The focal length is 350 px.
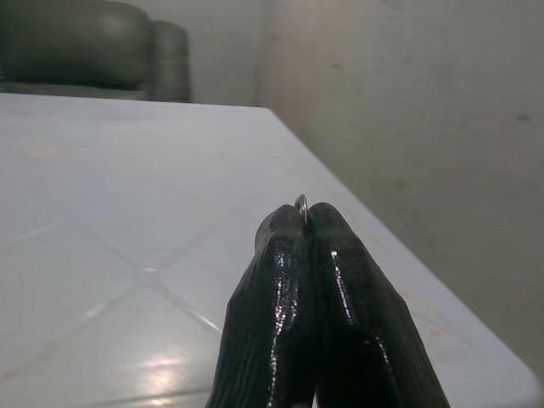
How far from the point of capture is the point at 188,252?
284 mm

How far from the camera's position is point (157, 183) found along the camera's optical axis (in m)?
0.404

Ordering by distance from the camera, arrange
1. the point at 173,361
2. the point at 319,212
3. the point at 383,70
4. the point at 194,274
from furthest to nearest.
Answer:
1. the point at 383,70
2. the point at 194,274
3. the point at 173,361
4. the point at 319,212

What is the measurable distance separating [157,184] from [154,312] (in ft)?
0.697

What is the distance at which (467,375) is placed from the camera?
0.207 meters

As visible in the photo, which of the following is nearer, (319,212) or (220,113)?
(319,212)

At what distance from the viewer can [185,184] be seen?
41.1 centimetres

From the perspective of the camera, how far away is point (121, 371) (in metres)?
0.182

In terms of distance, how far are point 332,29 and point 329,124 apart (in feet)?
0.869

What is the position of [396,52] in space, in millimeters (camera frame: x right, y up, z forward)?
(287, 336, 783)

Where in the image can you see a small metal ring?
(301, 204)

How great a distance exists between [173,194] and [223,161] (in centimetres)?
12.8

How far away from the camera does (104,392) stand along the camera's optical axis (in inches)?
6.70

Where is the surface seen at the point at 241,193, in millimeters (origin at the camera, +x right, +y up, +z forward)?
(-34, 7, 405)

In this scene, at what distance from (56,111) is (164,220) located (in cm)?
69.2

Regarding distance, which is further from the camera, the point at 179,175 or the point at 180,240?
the point at 179,175

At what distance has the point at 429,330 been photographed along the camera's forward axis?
9.30 inches

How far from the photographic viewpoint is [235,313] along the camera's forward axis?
63 mm
